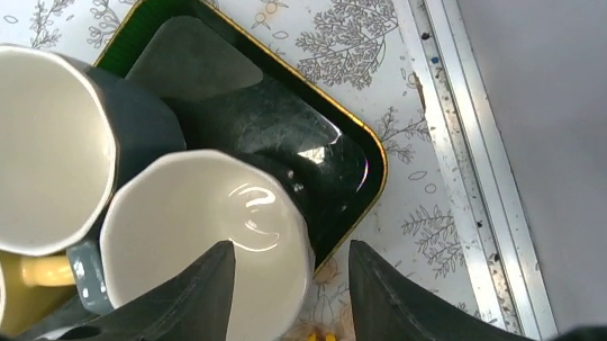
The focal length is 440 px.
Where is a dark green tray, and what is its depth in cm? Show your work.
Pixel: (280, 125)
Opposite edges: (134, 6), (363, 215)
Span in pixels = sqrt((363 - 134)^2 + (215 - 6)^2) = 310 px
Actual span ≈ 18.1 cm
Distance = focal length * actual span / span in pixels = 440 * 18.1 / 310 = 25.7 cm
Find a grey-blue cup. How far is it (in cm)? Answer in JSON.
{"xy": [18, 128], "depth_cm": 19.3}
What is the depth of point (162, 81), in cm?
28.0
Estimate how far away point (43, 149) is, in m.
0.201
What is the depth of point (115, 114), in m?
0.175
